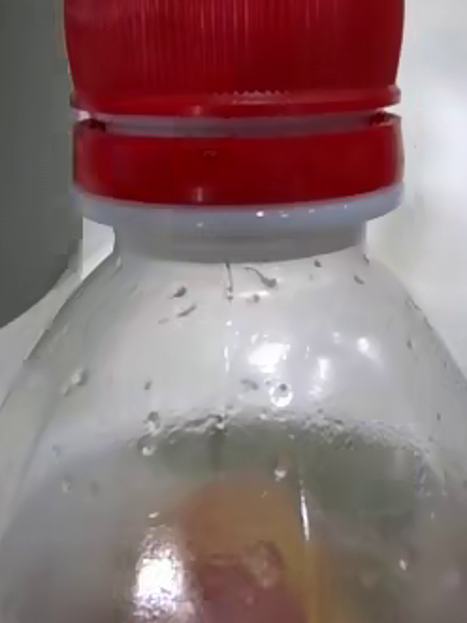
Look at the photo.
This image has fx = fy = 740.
Pixel <434, 211> and pixel <417, 27>: distance? (in cm) Return JSON. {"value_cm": 13}
How far from the camera would you say pixel <434, 211> is? (in cm) Return JSON. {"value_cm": 43}
please estimate depth for pixel <417, 27>
(in cm) Return JSON. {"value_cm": 48}
depth from camera for pixel <415, 247>
(in cm) Return JSON. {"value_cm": 42}
